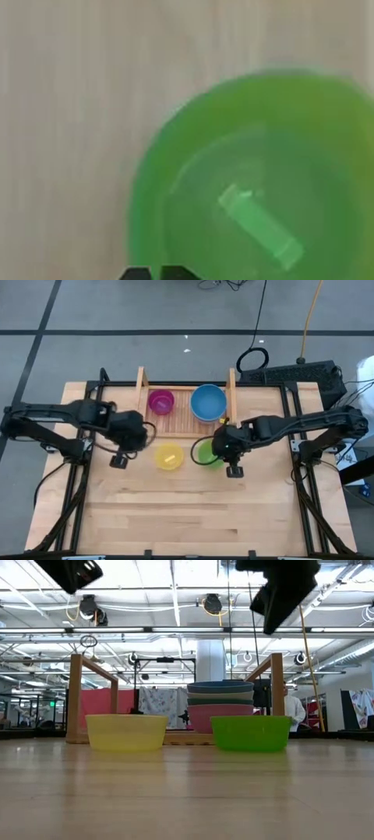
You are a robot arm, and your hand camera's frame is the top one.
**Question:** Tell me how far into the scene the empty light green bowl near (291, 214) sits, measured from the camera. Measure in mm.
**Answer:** Looking through the camera, the empty light green bowl near (291, 214) is about 268 mm away.

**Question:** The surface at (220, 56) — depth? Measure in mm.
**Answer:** The distance from the camera to the surface at (220, 56) comes out to 276 mm.

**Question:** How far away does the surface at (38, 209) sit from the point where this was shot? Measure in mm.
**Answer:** The surface at (38, 209) has a depth from the camera of 257 mm.

